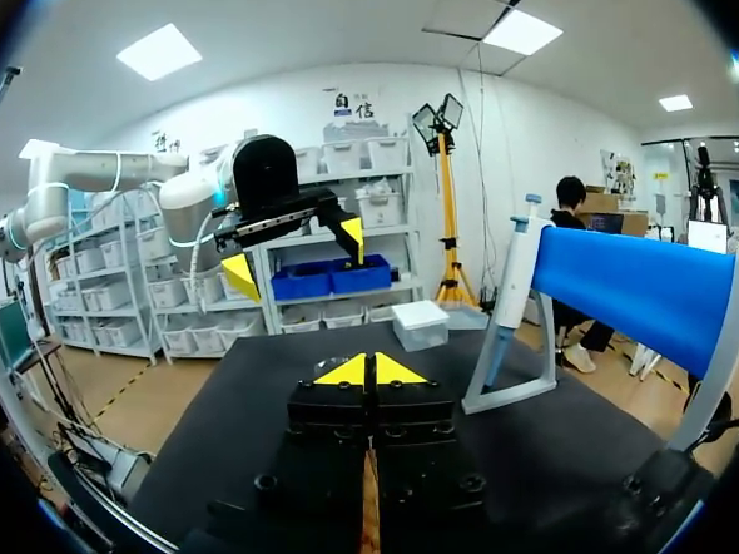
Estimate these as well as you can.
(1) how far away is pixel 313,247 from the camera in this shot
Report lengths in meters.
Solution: About 2.34 meters
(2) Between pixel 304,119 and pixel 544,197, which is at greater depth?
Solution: Pixel 544,197
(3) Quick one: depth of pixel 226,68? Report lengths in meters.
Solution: About 1.57 meters
